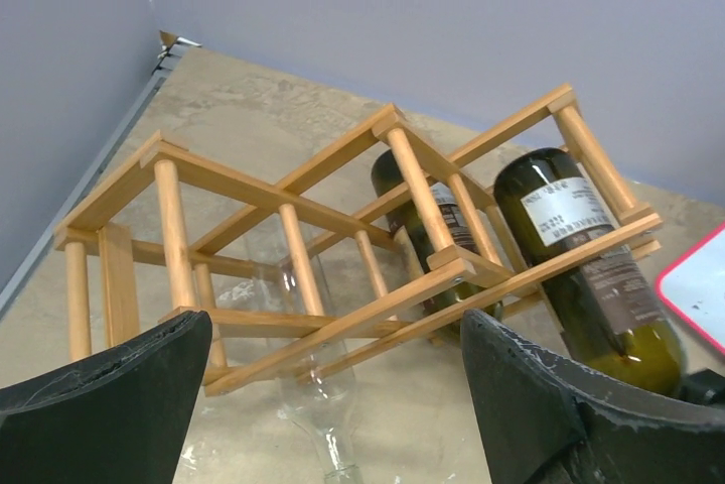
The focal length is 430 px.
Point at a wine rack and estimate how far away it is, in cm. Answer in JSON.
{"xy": [164, 165], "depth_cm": 25.0}
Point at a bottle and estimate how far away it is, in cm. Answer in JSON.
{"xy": [618, 337], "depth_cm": 30.5}
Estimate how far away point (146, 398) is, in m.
0.10
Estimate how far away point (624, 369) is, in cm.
29.9
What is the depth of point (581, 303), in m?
0.33
